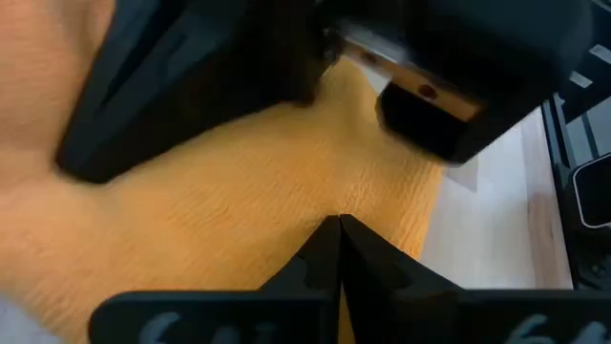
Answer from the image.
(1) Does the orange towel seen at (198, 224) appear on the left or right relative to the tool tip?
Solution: left
